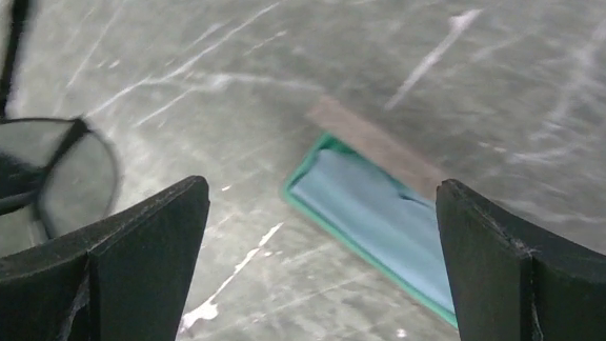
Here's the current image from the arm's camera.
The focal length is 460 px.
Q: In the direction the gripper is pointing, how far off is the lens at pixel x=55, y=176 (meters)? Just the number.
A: 0.006
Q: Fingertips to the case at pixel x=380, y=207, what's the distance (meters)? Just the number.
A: 0.187
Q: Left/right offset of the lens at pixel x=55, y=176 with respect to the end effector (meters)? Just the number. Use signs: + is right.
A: -0.093
